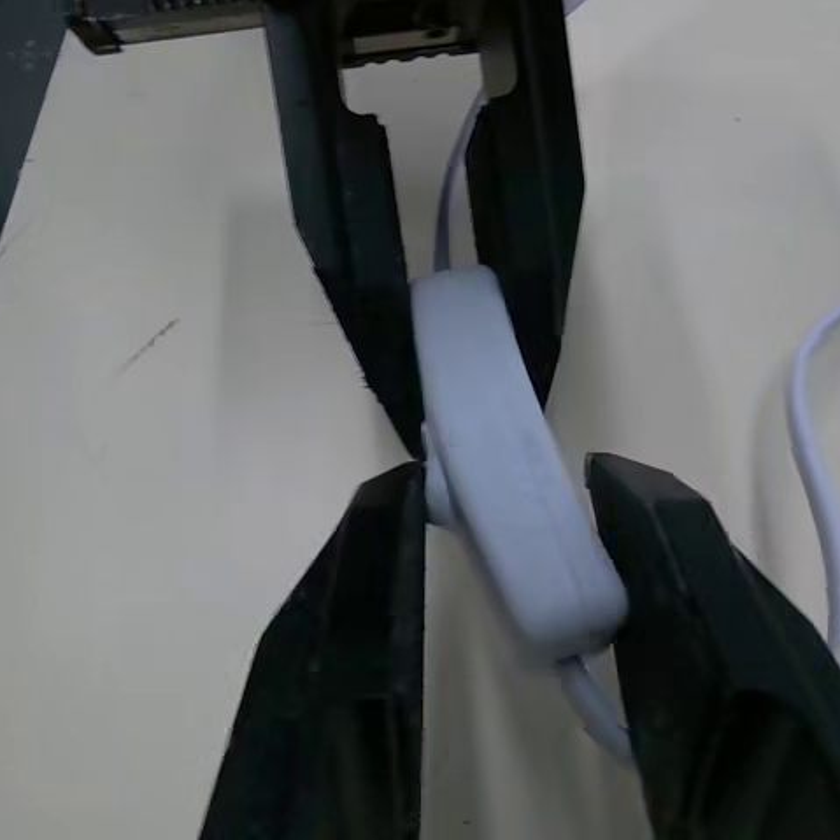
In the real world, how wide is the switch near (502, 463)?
It's about 18 millimetres across.
